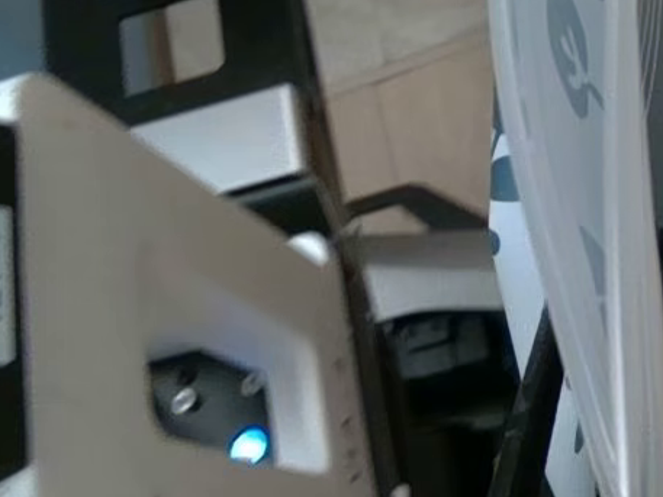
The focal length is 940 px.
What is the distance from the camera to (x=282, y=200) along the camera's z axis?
1.671 ft

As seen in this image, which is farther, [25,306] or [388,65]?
[388,65]

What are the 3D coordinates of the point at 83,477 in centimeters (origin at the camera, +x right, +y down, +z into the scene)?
(-6.0, 5.7, 25.1)

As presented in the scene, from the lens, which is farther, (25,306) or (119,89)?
(119,89)

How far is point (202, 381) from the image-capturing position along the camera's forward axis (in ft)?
1.679

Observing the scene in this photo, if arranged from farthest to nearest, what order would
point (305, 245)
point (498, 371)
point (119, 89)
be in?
point (498, 371)
point (119, 89)
point (305, 245)

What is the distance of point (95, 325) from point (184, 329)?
0.112 m

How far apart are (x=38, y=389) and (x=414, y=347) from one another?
2.171ft

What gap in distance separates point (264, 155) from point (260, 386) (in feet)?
0.395

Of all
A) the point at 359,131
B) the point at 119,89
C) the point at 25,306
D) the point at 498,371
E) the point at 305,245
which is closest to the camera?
the point at 25,306

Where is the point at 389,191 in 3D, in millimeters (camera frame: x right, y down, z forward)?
(60, -56, 937)

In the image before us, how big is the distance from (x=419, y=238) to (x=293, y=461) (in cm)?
45.7

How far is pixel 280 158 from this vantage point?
20.06 inches

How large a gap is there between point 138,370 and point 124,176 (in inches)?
2.47

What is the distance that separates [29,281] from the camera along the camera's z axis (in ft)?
0.840

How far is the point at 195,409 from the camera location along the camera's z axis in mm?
511

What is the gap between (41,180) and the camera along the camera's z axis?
0.271m

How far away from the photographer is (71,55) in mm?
593

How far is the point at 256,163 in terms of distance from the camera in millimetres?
514

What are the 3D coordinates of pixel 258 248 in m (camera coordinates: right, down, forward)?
(-0.028, 0.000, 0.409)

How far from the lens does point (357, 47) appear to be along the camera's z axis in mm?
1314

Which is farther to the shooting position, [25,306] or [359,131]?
[359,131]

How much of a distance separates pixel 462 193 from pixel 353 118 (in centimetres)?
20.0
